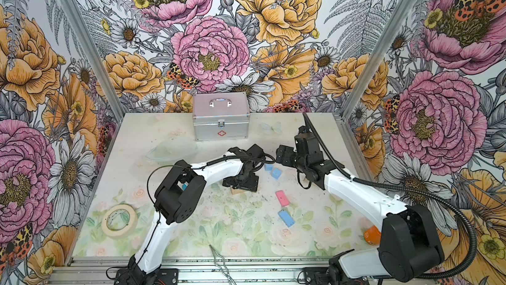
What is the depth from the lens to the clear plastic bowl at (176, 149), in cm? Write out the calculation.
Real span ≈ 23.6 cm
Edges: (150, 149), (201, 149)
Span in pixels = 201 − 150 = 51 px
Focal length ≈ 240 px
Depth = focal length × real span / span in pixels = 240 × 23.6 / 51 = 111.1 cm
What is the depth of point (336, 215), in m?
0.900
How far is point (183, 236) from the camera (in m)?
0.846
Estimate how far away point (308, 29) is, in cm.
93.6
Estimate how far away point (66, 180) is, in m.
0.834
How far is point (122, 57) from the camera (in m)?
1.010
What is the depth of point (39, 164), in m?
0.717
